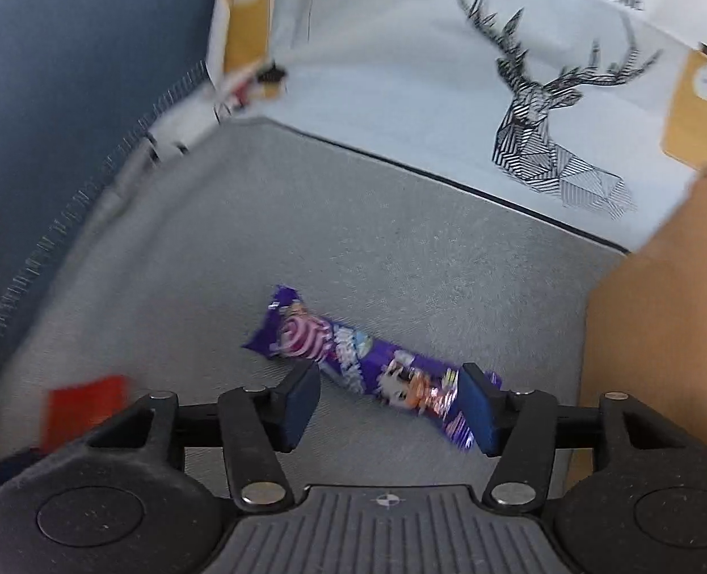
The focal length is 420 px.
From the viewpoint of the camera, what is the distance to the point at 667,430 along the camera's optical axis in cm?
6.4

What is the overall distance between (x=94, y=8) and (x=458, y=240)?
0.805ft

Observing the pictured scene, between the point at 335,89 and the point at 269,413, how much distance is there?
257 millimetres

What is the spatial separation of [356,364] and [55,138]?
0.20 metres

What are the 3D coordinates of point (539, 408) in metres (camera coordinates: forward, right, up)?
(0.081, 0.039, -0.026)

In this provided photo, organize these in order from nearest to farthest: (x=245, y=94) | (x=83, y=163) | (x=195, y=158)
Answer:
(x=83, y=163) < (x=195, y=158) < (x=245, y=94)

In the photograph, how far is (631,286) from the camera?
0.16m

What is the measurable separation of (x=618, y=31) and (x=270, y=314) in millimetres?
345

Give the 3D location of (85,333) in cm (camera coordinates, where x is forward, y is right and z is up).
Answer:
(17.9, -13.4, -2.4)

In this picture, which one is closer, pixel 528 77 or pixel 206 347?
pixel 206 347

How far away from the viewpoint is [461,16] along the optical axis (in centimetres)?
28.4

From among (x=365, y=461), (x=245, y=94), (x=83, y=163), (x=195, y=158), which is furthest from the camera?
(x=245, y=94)

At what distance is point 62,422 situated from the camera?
0.15 m

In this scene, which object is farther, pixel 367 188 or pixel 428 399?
pixel 367 188

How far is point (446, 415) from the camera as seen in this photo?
16.6 cm

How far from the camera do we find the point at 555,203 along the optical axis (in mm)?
237

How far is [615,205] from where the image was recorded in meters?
0.24

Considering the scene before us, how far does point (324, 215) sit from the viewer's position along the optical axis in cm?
22.2

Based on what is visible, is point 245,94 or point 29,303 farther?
point 245,94

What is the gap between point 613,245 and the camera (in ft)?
0.73

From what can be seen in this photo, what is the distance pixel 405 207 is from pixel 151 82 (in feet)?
0.62

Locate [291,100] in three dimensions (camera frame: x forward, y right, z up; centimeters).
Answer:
(26.9, -4.4, 12.8)

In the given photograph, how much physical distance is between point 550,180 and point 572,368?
5.04 inches
